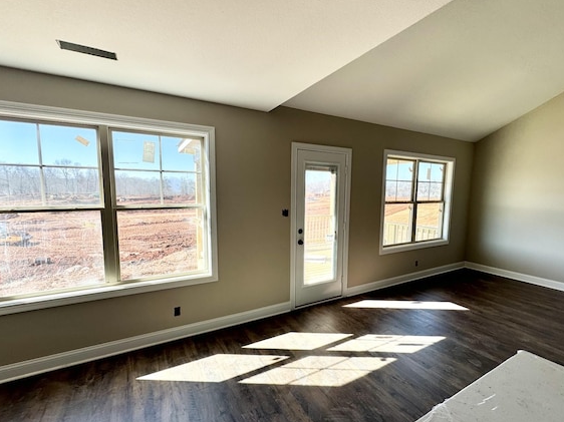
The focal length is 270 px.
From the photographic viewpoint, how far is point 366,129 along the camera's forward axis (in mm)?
3934

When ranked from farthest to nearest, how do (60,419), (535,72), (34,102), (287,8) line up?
(535,72) > (34,102) > (60,419) > (287,8)

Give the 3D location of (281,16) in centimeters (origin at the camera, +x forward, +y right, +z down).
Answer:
(146, 0, -103)

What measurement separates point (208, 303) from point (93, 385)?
115 centimetres

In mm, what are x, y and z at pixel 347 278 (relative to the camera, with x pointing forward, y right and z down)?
(3957, 972, 1002)

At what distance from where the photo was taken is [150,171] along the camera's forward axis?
2.66 metres

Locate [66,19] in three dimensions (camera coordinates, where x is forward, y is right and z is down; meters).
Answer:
(1.46, -1.15, -1.02)

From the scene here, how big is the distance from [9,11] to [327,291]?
12.5 ft

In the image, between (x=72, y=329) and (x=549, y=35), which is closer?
(x=72, y=329)

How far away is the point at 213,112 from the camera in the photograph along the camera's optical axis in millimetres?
2839

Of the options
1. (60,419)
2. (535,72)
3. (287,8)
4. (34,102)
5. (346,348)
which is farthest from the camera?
(535,72)

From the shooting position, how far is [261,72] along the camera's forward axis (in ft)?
6.95

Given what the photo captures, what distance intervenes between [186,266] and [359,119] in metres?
2.99

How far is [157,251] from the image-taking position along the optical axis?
2.75 meters

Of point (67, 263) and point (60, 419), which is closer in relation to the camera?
point (60, 419)

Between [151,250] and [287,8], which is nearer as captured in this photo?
[287,8]

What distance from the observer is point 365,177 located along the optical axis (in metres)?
3.97

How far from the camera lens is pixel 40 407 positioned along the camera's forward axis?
187cm

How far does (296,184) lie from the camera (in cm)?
339

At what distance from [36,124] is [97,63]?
31.3 inches

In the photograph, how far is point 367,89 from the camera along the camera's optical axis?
3.15m

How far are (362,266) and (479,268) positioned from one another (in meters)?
2.93

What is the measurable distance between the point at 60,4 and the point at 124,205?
1.60 metres
